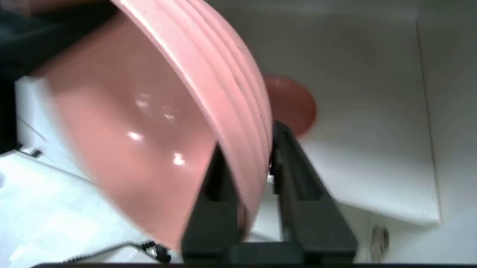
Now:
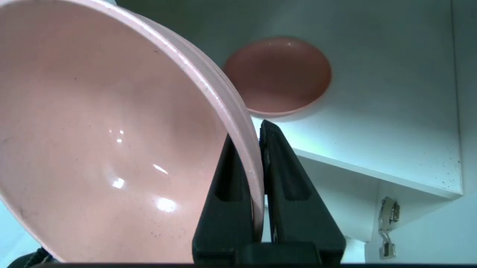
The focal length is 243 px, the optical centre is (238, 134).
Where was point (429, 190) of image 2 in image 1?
[411, 220]
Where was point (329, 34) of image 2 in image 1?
[314, 75]
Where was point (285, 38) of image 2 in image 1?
[275, 78]
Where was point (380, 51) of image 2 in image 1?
[360, 90]
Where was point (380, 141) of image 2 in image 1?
[364, 174]
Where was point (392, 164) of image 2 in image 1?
[375, 196]
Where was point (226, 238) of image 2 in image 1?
on the gripper
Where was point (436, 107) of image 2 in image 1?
[412, 142]
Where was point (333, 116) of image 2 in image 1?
[320, 150]
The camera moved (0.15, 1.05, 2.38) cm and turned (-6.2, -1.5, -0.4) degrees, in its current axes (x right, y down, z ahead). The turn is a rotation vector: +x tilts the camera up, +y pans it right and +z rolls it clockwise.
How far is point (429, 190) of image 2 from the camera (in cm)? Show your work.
Same point in image 1: (411, 220)
Lens distortion: small
With the camera's turn undone = (411, 220) rotated by (6.2, 1.5, 0.4) degrees = (414, 194)
Parallax in x = 414 - 429 = -15 px
Pixels from centre = 414 - 238 = 176 px
Depth = (focal length * move right - pixels from centre * move ahead) / parallax = (243 * 0.15 - 176 * 2.38) / (-15) = (36.45 - 418.88) / (-15) = -382.43 / (-15) = 25.5 cm
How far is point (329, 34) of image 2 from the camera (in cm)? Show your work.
Same point in image 1: (314, 75)
Lens distortion: small
With the camera's turn undone = (314, 75) rotated by (6.2, 1.5, 0.4) degrees = (324, 46)
Parallax in y = 46 - 34 = 12 px
Pixels from centre = 46 - 134 = -88 px
Depth = (focal length * move down - pixels from centre * move ahead) / parallax = (243 * 1.05 - (-88) * 2.38) / 12 = (255.15 - (-209.44)) / 12 = 464.59 / 12 = 38.7 cm
